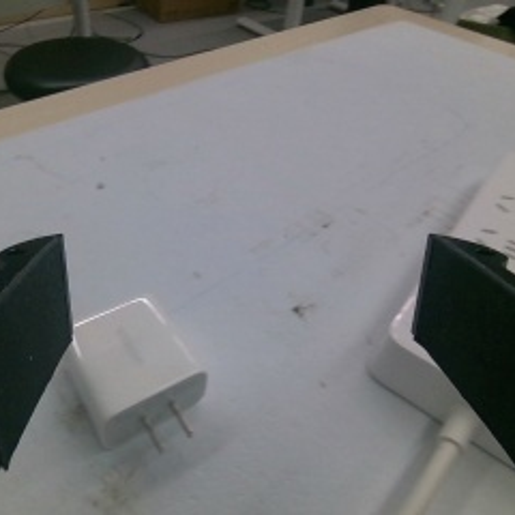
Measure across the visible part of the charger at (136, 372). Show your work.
Actual size ≈ 4.9 cm
Endpoints: (109, 310), (158, 420)
Size in the image = √((158 − 109)² + (420 − 310)²) = 120 px
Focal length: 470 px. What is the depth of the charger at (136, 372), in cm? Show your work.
Distance = focal length × actual size / size in the image = 470 × 4.9 / 120 = 19.2 cm
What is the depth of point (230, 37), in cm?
235.1
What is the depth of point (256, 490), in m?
0.176
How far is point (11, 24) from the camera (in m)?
2.170
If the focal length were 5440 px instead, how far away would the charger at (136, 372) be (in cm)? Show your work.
Distance = focal length × actual size / size in the image = 5440 × 4.9 / 120 = 222.1 cm
